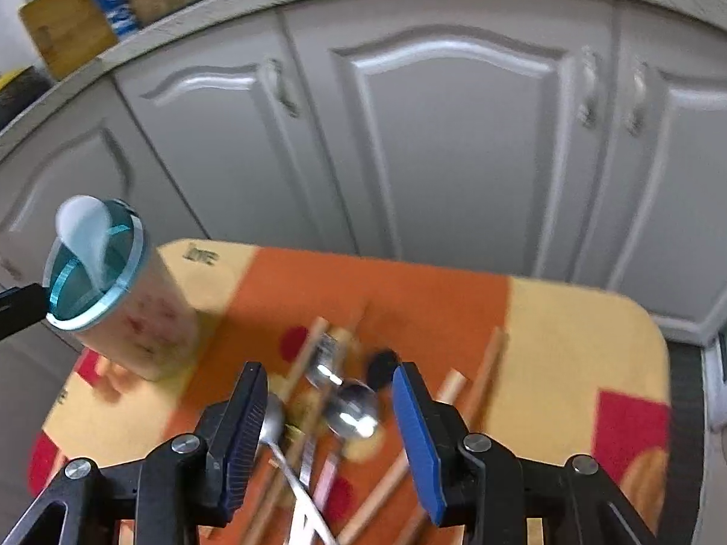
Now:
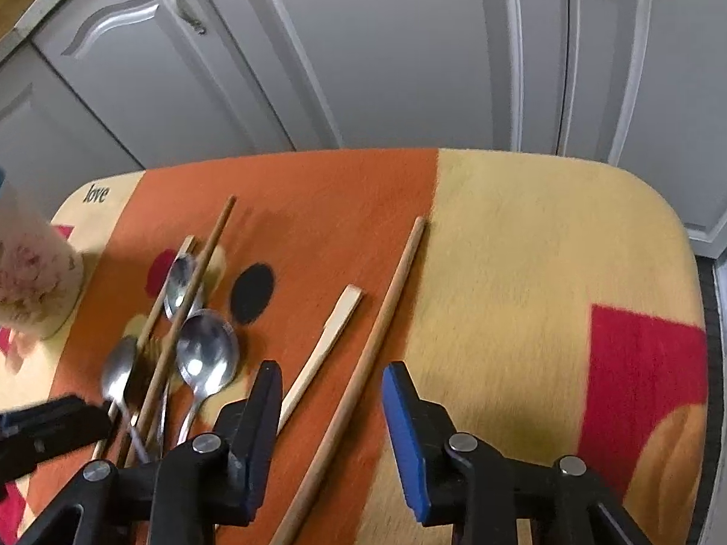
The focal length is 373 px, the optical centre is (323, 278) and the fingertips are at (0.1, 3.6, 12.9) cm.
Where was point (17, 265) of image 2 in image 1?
[157, 317]
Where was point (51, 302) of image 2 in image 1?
[173, 350]
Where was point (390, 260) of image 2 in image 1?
[478, 356]
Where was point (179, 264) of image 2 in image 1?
[322, 341]
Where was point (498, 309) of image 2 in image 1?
[544, 391]
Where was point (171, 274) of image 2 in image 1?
[307, 347]
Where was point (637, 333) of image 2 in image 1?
[625, 407]
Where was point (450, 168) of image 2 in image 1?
[518, 293]
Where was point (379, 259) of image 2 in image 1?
[471, 355]
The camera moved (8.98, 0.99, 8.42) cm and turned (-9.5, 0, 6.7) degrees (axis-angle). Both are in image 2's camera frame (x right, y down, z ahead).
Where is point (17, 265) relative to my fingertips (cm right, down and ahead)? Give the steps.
Same point in image 1: (157, 317)
Lens distortion: too large to triangulate
Depth ≈ 20.7 cm
Right of the camera ≈ -22.8 cm
Down from the camera ≈ -1.0 cm
From the fingertips = (right, down, depth) − fingertips = (-22.8, -1.0, 20.7) − (0.1, 3.6, 12.9) = (-22.9, -4.6, 7.8) cm
Would the fingertips close on that exact spot? no
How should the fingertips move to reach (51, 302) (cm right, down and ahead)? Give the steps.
Same point in image 1: (173, 350)
Lens distortion: too large to triangulate
Depth ≈ 24.4 cm
Right of the camera ≈ -22.2 cm
Down from the camera ≈ 1.9 cm
From the fingertips = (right, down, depth) − fingertips = (-22.2, 1.9, 24.4) − (0.1, 3.6, 12.9) = (-22.3, -1.7, 11.5) cm
Would the fingertips close on that exact spot? no
